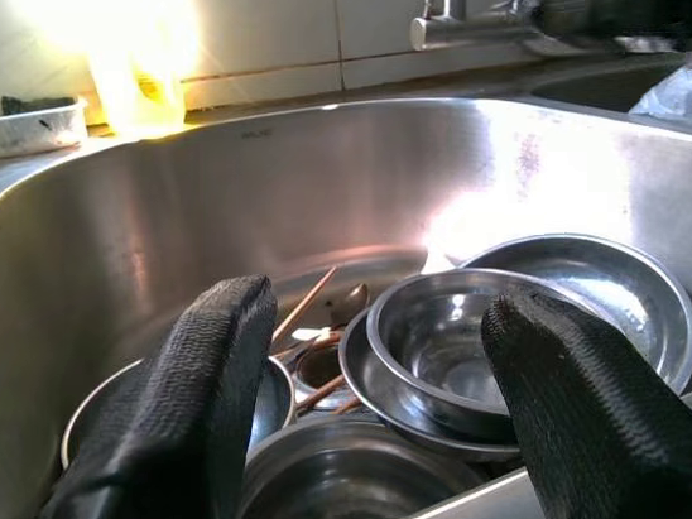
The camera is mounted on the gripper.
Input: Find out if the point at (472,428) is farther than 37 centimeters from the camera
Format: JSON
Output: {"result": false}
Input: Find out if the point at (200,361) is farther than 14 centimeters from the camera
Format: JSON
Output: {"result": false}
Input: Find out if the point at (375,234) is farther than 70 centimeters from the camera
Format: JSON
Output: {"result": false}
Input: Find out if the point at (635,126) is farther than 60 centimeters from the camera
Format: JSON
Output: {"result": false}
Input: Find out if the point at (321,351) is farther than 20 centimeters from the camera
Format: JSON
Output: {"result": true}
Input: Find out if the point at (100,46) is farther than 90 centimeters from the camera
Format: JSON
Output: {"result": false}
